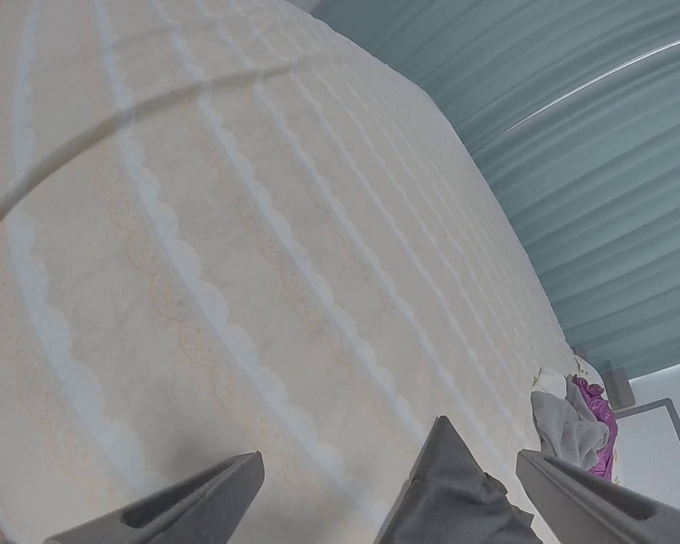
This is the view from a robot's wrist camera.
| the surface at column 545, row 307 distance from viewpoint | 88 centimetres |
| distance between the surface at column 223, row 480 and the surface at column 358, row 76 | 68 centimetres |
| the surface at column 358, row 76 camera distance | 54 centimetres |
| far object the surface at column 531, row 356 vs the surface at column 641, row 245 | the surface at column 641, row 245 |
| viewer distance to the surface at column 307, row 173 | 26 centimetres |
